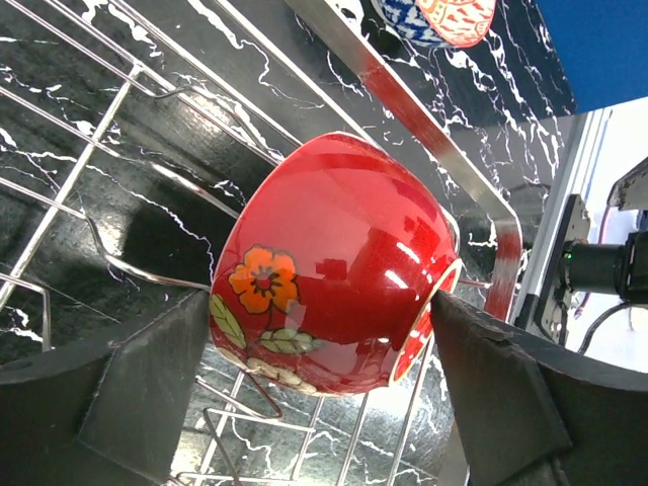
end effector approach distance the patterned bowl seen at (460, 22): 24.5 centimeters.
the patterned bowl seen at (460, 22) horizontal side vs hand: Right.
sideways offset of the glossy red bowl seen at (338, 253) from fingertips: Right: 0.6 centimeters.
